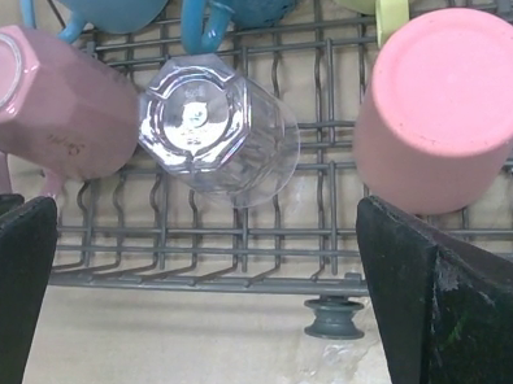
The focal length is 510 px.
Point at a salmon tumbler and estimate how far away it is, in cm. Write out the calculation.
Location: (448, 103)
Endpoints: (372, 70), (512, 148)
Span in pixels = √((512 - 372)² + (148 - 70)²) = 160 px
Real span ≈ 5.9 cm
Depth = focal length · real span / span in pixels = 510 · 5.9 / 160 = 18.8 cm
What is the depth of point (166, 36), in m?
0.388
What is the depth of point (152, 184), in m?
0.375
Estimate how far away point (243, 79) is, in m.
0.265
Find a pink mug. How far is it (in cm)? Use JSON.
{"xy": [26, 103], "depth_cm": 27.3}
